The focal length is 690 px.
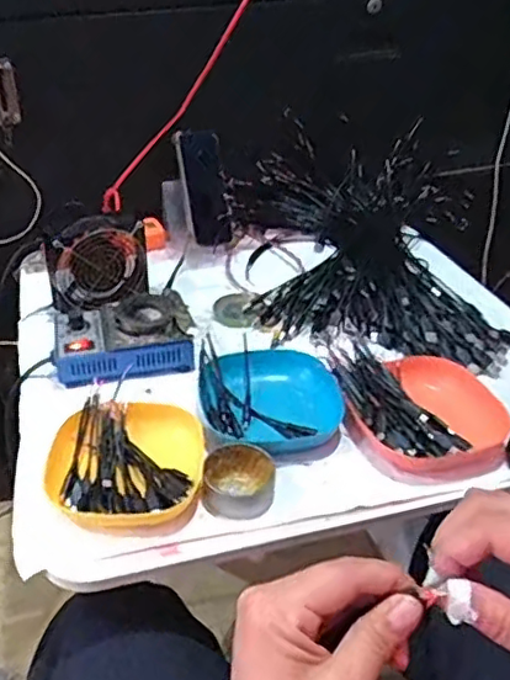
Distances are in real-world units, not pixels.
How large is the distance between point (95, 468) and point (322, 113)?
25.41 inches

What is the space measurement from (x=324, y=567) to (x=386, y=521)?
0.303 metres

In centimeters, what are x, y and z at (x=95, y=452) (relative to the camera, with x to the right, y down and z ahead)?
(-14.9, 10.3, 64.3)

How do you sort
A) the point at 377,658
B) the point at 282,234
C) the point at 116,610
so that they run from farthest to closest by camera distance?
the point at 282,234
the point at 116,610
the point at 377,658

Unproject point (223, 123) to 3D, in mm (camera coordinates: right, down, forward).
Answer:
(-47, -320, 993)

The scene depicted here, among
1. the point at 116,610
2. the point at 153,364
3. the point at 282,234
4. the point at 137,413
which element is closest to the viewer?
the point at 116,610

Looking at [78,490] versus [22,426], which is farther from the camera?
[22,426]

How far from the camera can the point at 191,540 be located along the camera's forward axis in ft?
1.919

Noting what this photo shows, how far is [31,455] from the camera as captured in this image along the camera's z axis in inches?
25.42

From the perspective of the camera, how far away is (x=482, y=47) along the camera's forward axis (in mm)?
1077

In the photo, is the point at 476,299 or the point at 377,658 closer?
the point at 377,658

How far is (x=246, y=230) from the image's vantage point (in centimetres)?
101.7

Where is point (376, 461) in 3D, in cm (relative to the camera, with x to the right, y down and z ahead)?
(11.1, 11.0, 66.5)

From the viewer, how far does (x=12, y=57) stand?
83.4 cm

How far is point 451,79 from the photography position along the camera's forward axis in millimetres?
1121

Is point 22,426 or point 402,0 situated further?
point 402,0

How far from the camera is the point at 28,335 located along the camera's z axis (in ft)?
2.618

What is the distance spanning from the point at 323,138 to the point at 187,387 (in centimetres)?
50.1

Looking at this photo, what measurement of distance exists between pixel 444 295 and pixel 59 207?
51.9 centimetres

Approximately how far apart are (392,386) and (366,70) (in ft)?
1.909

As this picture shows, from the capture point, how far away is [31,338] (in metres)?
0.794

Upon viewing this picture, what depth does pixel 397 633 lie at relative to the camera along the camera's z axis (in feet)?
1.119

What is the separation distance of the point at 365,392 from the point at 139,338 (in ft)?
0.798
